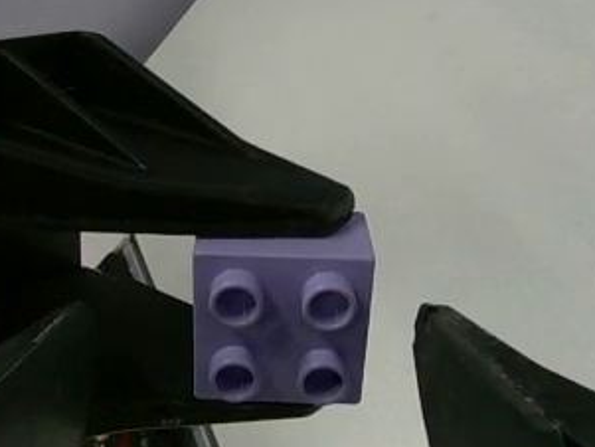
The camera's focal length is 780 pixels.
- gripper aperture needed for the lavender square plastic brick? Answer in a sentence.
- From the image, the width of the lavender square plastic brick is estimated at 31 millimetres.
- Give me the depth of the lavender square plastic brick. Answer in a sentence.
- The distance between the lens and the lavender square plastic brick is 139 millimetres.
